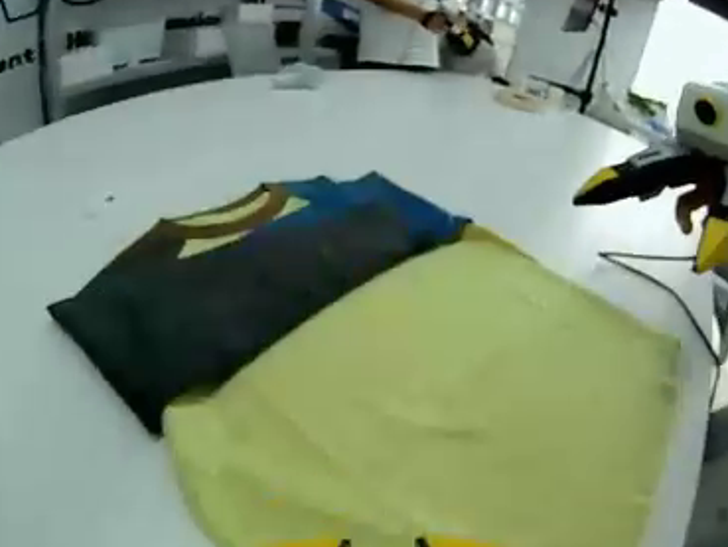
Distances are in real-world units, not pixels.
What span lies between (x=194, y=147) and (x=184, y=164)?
6.9cm

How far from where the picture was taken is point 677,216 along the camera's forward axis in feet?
1.013

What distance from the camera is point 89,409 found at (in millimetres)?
197

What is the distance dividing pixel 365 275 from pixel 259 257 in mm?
86

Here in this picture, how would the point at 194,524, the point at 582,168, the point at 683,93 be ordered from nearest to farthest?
1. the point at 194,524
2. the point at 683,93
3. the point at 582,168

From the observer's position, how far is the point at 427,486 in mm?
189

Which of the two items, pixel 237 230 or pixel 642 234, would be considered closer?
pixel 237 230

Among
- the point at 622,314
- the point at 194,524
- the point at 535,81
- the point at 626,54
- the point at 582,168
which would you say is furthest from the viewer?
the point at 626,54

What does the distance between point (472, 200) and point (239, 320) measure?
1.090ft

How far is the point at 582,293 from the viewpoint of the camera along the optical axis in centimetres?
36.0

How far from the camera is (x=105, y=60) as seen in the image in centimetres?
153.6

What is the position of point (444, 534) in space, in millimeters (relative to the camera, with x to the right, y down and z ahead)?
(38, 122, 168)

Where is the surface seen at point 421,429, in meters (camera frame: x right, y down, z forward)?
(0.031, 0.085, 0.218)

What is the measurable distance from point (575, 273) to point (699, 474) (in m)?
0.234

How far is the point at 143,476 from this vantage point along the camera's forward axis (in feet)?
0.562

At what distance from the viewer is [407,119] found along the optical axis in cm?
79.2

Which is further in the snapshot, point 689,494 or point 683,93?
point 683,93

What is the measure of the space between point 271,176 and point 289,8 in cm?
260.4

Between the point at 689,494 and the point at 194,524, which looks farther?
the point at 689,494

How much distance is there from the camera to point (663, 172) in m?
0.284

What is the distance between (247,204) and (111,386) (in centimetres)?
23.4

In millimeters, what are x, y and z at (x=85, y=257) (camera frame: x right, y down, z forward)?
(-244, -25, 312)

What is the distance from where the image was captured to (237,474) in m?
0.181
